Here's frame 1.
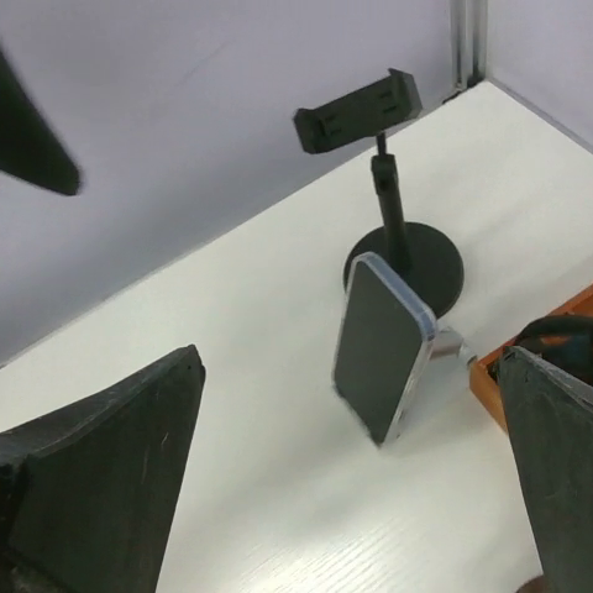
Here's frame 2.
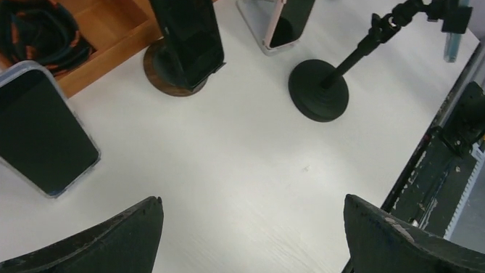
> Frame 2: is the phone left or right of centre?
left
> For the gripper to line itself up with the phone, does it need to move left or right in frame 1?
right
